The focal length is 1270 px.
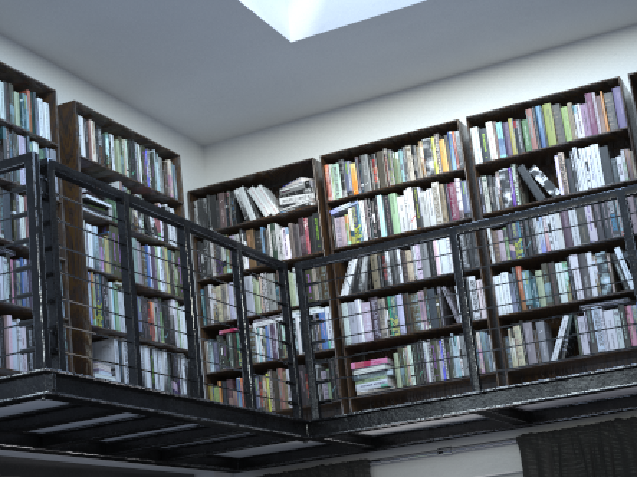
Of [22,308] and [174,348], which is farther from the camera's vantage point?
[174,348]

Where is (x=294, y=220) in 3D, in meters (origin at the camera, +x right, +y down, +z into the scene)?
(-0.15, -0.11, 7.67)

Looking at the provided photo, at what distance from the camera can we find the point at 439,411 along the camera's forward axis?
6201 mm

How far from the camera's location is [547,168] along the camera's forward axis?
7.20 m

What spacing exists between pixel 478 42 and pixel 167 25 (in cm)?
178

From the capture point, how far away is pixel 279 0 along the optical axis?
6825 mm

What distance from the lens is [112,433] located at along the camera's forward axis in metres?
5.68

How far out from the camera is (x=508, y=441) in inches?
271

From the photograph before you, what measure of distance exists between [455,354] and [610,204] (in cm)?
114

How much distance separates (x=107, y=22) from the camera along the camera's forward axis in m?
6.36

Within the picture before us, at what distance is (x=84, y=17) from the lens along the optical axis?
248 inches

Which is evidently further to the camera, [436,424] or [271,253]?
[271,253]

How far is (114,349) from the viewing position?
6189 mm

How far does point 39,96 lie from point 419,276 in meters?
2.32

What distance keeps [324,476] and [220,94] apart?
2.28 m

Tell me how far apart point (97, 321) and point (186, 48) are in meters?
1.61

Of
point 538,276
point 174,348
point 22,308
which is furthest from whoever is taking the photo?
point 174,348

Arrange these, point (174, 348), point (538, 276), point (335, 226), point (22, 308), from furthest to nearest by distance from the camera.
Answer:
1. point (335, 226)
2. point (174, 348)
3. point (538, 276)
4. point (22, 308)

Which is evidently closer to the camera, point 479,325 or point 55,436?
point 55,436

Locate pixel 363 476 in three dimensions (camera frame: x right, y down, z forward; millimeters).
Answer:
(249, 1340, 7173)

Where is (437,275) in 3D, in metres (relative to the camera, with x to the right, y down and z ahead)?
(0.65, 0.20, 7.05)

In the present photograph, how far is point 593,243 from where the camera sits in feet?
19.9

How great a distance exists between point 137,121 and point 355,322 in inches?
68.7
